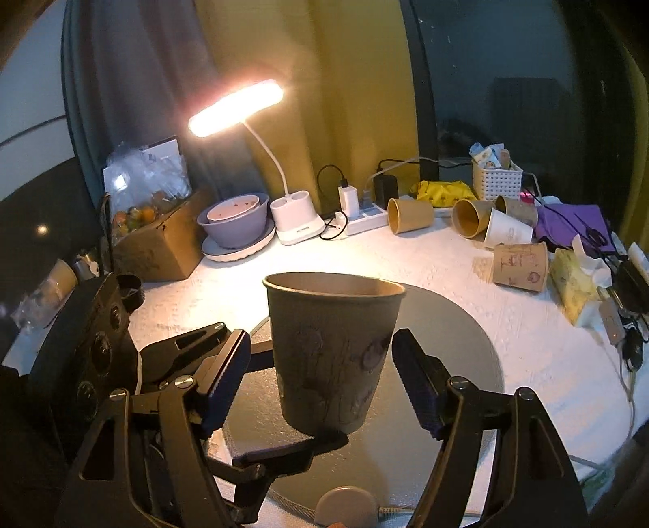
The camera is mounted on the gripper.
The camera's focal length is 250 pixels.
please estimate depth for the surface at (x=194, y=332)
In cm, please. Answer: 16.5
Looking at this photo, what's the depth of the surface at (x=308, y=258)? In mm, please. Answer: 461
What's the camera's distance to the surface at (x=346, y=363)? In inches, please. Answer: 4.0
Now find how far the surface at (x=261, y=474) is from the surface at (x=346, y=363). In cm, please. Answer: 7.1
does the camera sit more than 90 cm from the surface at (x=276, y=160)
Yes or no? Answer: No.
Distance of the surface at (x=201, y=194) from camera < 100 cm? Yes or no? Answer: Yes.
